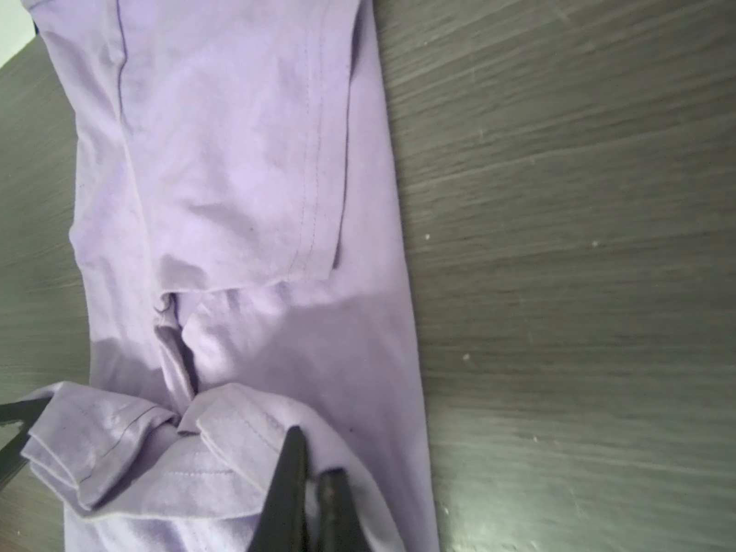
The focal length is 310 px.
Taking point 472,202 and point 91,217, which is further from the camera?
point 91,217

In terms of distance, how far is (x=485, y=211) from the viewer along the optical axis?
12.5 centimetres

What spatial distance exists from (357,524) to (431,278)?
0.086 m

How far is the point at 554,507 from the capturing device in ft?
0.380

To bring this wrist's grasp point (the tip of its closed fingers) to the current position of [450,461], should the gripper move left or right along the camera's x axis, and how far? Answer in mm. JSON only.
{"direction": "right", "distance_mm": 46}

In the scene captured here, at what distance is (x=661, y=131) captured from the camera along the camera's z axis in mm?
111

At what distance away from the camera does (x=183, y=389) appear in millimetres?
151

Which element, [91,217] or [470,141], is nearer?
[470,141]

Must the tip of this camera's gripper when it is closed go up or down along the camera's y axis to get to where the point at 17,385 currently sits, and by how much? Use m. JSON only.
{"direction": "down", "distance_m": 0.042}

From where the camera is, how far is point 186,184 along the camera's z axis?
0.492 feet

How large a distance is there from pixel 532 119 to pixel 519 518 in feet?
0.441

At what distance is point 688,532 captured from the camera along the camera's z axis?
0.106m

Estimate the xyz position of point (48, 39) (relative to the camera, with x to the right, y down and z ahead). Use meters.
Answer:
(-0.243, -0.170, 0.204)

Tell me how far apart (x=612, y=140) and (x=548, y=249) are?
1.47 inches

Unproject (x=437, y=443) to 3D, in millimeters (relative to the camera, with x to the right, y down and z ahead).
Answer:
(27, 62, 128)

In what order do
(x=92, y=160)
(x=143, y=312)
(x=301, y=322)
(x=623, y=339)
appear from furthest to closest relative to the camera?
1. (x=92, y=160)
2. (x=143, y=312)
3. (x=301, y=322)
4. (x=623, y=339)

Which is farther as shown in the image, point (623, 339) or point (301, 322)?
point (301, 322)

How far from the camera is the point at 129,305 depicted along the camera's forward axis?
17.5cm

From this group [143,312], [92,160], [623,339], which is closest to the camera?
[623,339]

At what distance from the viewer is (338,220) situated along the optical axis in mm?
131

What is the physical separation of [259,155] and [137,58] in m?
0.123

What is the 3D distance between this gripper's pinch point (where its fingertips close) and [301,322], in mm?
55

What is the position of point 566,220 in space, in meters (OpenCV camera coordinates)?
(0.067, -0.018, 0.117)

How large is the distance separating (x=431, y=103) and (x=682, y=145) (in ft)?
0.258

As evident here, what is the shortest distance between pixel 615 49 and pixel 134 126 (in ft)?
0.759

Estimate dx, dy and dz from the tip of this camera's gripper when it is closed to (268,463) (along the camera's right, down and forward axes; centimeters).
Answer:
(-2.1, 1.2, 1.3)

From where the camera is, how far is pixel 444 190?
0.425ft
